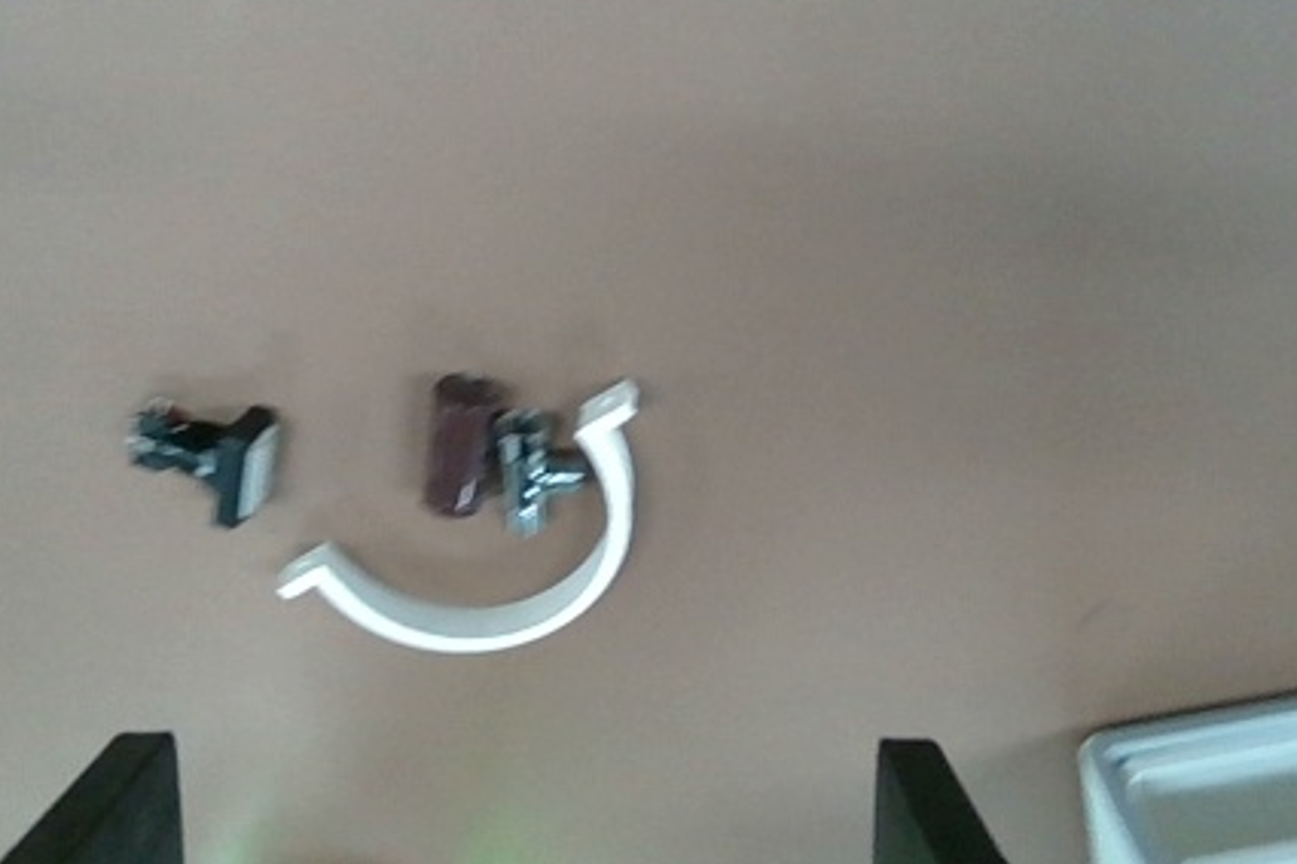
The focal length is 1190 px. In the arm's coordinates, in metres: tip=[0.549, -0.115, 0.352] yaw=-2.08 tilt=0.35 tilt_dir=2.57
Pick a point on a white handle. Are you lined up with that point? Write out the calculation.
White handle: pixel (386, 612)
Spot straight below the gripper: (591, 143)
Error right in the picture: about -0.106 m
Error up in the picture: about -0.231 m
Picture right, in the arm's axes = (cos(yaw), sin(yaw)) = (cos(-2.08), sin(-2.08)) = (-0.487, -0.873)
Picture up, in the arm's axes = (-sin(yaw), cos(yaw)) = (0.873, -0.487)
Move = error right * picture right + error up * picture up = -0.106 * (-0.487, -0.873) + (-0.231) * (0.873, -0.487) = (-0.150, 0.205) m
New position = tip + move = (0.549, -0.115) + (-0.150, 0.205) = (0.399, 0.090) m
Length of the move = sqrt((-0.150)^2 + 0.205^2) = 0.254 m
Lined up (within 0.02 m)? 0.254 >= 0.02, so no
